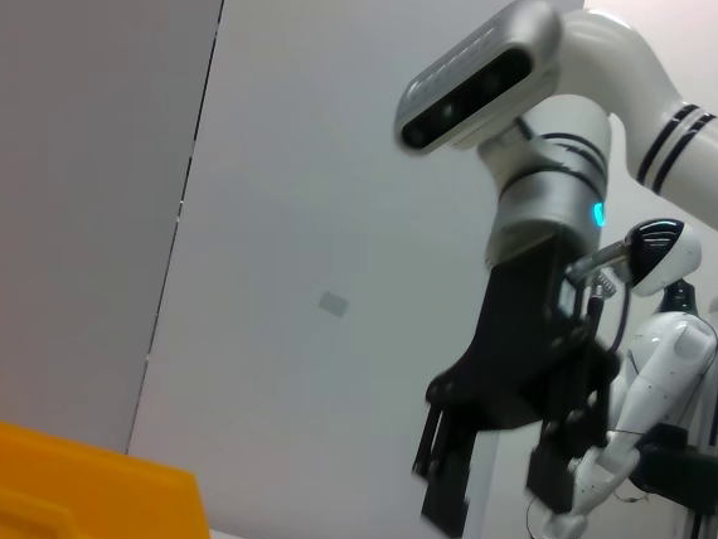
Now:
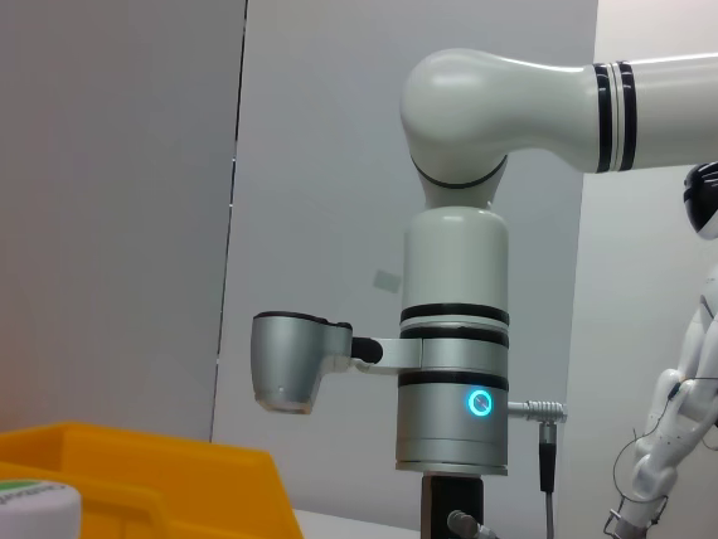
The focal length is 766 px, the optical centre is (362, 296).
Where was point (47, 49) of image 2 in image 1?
[8, 21]
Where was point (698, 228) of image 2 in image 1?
[633, 284]
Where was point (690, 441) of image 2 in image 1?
[604, 491]
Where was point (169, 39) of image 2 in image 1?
[138, 29]
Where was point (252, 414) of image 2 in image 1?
[176, 425]
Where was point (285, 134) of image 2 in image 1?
[246, 141]
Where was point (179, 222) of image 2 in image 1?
[125, 217]
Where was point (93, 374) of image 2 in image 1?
[12, 368]
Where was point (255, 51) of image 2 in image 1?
[225, 53]
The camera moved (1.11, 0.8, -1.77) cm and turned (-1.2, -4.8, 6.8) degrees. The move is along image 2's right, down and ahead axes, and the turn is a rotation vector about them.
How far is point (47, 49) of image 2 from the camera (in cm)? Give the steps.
Same point in image 1: (8, 21)
Lens distortion: small
Without the rotation = (8, 21) rotated by (1.2, 4.8, -6.8) degrees = (51, 52)
Shift in x = 51 - 47 = 4 px, too small to triangulate
Depth: about 60.7 cm
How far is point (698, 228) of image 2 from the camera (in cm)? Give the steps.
Same point in image 1: (633, 284)
Lens distortion: small
Without the rotation = (633, 284) rotated by (1.2, 4.8, -6.8) degrees = (703, 230)
Shift in x = 703 - 698 = 5 px, too small to triangulate
Depth: about 198.4 cm
